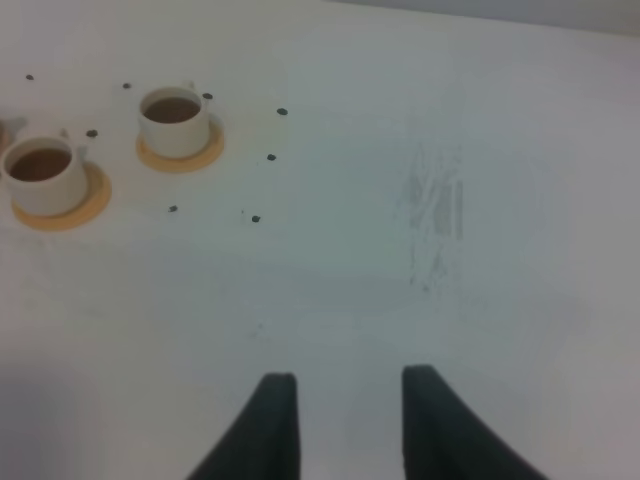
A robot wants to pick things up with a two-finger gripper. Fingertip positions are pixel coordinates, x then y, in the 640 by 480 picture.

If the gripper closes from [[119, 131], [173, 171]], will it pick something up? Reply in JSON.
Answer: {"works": false, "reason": "slips"}

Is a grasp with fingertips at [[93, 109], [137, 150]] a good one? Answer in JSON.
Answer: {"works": false, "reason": "finger_hits_object"}

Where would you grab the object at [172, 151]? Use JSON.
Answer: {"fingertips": [[128, 141], [222, 128]]}

